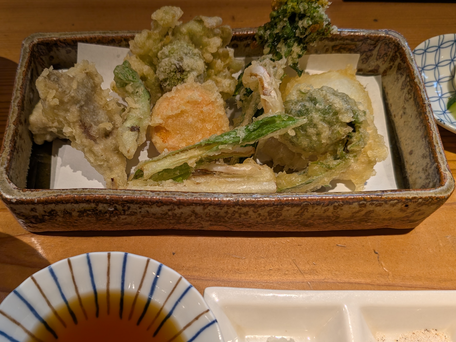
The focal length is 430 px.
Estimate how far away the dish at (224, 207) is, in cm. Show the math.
Opposite edges: (0, 151), (443, 145)
Real span ≈ 27.1 cm
Span in pixels = √((443 - 0)² + (151 - 145)²) = 443 px
Distance = focal length × real span / span in pixels = 430 × 27.1 / 443 = 26.3 cm
